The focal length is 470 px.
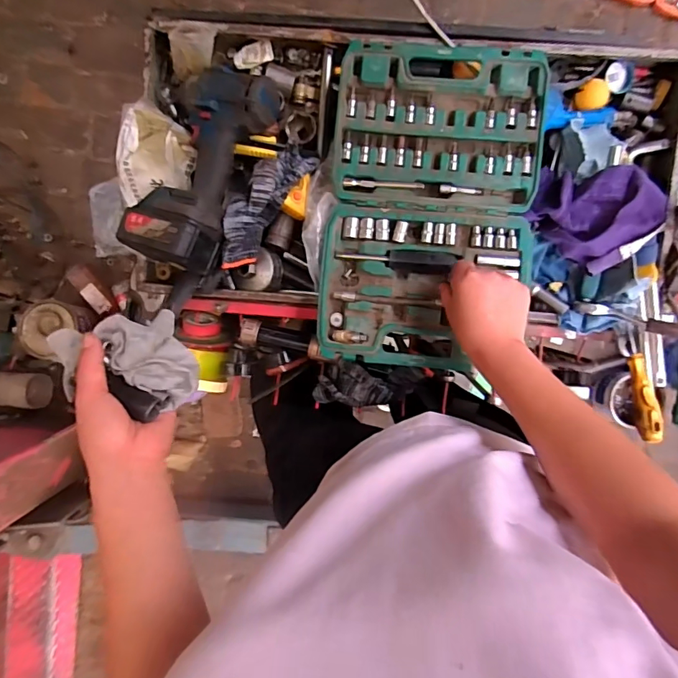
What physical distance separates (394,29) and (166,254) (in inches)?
15.04

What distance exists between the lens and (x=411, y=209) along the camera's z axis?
56.3cm

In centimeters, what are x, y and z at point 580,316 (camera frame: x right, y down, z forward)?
(31.1, -2.8, 60.1)

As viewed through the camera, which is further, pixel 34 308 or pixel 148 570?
pixel 34 308

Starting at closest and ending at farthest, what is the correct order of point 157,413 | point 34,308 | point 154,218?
point 157,413 < point 154,218 < point 34,308

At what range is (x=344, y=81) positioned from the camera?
56.7cm

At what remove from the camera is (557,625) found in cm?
18.8

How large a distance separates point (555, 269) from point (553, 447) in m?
0.29

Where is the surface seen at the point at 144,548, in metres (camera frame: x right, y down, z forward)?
(-0.155, 0.166, 0.372)

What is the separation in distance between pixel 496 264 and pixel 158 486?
437 mm

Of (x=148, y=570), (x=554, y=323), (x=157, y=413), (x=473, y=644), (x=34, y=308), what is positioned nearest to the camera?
(x=473, y=644)

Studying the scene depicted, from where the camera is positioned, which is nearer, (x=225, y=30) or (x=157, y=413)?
(x=157, y=413)

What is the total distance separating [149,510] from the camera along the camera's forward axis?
1.247ft

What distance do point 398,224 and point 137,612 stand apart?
18.35 inches

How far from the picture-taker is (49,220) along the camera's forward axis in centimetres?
130.5

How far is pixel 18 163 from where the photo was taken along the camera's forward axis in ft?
4.17

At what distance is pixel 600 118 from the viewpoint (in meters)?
0.59

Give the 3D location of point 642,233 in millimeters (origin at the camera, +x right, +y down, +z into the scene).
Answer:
(352, -122, 542)

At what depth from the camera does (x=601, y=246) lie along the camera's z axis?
1.832 ft

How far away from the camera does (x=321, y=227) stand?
58.5 cm

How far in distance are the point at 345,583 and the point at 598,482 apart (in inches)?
9.25

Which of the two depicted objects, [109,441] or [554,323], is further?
[554,323]

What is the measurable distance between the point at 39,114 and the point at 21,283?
0.49 meters
